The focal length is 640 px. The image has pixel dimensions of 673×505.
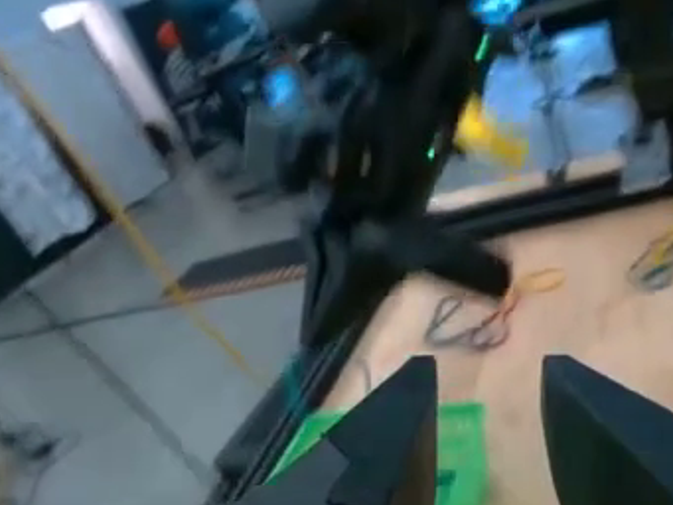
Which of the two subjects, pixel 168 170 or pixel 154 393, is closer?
pixel 154 393

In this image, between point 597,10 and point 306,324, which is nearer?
point 306,324

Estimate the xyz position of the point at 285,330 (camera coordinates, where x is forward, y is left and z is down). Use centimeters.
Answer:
(281.0, 20.9, 33.7)

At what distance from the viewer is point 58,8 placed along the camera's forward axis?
545.5 cm

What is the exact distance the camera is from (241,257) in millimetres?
3880

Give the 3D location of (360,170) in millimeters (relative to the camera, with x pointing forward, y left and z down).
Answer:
(326, -13, -41)

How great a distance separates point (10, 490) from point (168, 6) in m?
2.990

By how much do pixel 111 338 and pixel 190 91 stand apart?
5.798 ft

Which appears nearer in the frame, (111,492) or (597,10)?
(597,10)

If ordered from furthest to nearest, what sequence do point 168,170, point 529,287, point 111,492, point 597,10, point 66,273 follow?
point 168,170 > point 66,273 > point 111,492 > point 597,10 > point 529,287

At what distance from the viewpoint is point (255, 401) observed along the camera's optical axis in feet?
7.918

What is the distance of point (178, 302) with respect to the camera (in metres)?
3.654

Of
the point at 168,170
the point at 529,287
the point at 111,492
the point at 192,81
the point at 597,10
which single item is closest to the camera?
the point at 529,287

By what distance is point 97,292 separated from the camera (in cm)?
455.0

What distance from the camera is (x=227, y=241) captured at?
4246 millimetres

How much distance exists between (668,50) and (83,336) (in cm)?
382.7

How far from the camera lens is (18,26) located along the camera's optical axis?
5.330 meters

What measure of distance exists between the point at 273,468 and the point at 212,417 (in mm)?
2003

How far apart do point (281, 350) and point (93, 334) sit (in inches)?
66.03

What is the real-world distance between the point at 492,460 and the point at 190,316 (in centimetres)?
313.1

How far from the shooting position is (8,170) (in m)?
5.366

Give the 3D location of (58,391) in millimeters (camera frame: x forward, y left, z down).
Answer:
(3376, 1352, 693)

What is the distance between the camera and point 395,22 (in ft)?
1.003
